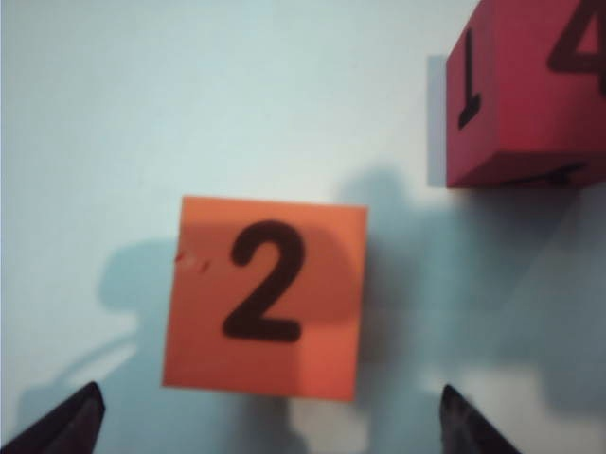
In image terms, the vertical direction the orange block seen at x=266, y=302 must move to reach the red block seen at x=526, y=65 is up.
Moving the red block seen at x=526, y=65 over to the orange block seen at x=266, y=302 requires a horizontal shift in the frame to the left.
